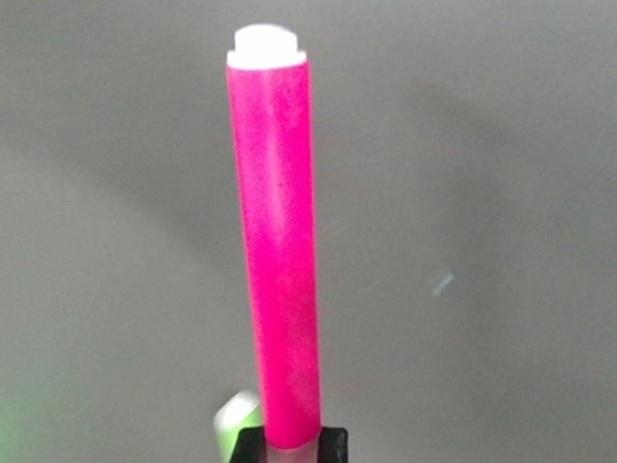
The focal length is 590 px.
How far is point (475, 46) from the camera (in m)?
0.198
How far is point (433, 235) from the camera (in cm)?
24.1
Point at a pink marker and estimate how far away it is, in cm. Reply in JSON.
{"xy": [268, 71], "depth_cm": 9.4}
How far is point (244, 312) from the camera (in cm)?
29.1
